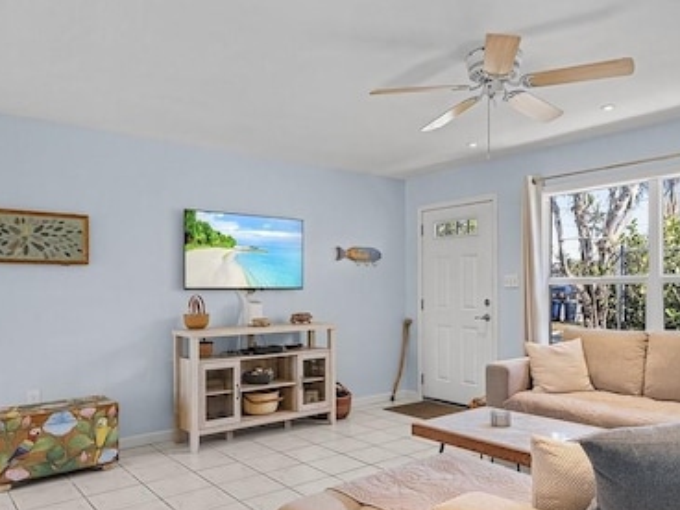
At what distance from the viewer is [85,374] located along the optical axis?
415 centimetres

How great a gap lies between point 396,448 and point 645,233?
253 cm

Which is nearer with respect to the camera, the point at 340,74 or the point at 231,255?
the point at 340,74

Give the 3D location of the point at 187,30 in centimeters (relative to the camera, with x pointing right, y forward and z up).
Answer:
(-69, 269, 102)

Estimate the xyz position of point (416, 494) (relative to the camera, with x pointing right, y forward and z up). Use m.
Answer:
(0.28, 1.98, -0.87)

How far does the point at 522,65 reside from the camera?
2982mm

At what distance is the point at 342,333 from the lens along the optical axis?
557 centimetres

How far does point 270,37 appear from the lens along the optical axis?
2.74 meters

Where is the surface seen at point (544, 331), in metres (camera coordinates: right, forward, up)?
(1.76, 4.71, -0.66)

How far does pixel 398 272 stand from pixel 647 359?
2.86 metres

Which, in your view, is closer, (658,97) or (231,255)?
(658,97)

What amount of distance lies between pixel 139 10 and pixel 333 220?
325cm

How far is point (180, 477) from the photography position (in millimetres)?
3572

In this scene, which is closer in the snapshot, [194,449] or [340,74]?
[340,74]

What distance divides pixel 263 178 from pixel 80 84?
6.39ft

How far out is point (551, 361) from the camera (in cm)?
390

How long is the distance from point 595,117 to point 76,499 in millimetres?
4154

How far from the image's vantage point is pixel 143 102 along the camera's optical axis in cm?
370

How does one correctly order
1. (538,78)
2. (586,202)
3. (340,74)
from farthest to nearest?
1. (586,202)
2. (340,74)
3. (538,78)

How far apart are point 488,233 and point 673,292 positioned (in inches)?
66.9

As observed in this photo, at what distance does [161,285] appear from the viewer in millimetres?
4562

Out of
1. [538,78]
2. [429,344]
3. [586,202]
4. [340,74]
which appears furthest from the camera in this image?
[429,344]

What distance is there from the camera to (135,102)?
3.70 metres
